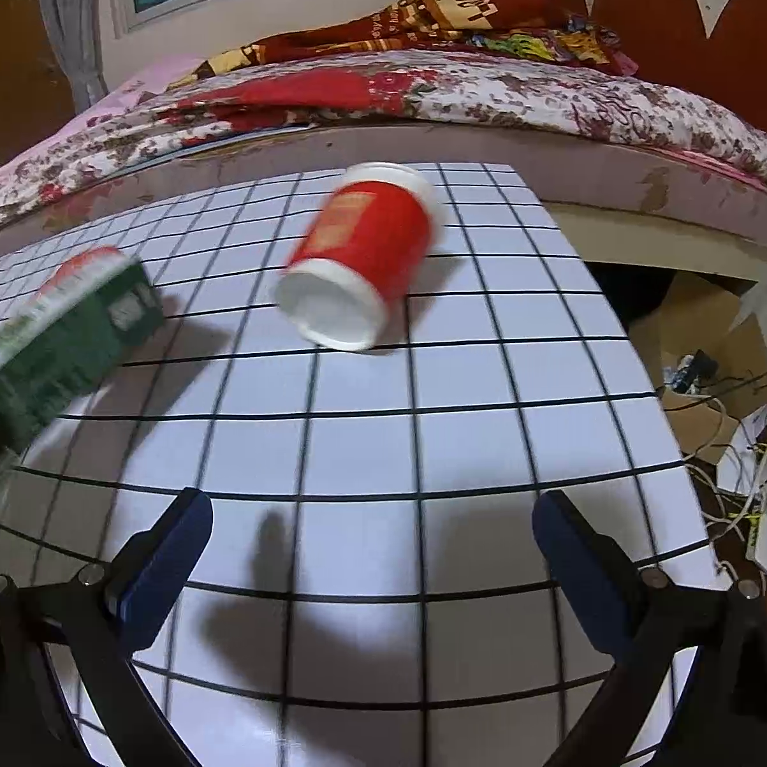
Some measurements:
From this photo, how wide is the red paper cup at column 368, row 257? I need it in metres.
About 0.055 metres, judging by the image.
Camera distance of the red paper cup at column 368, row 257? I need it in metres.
The camera is 0.157 metres from the red paper cup at column 368, row 257.
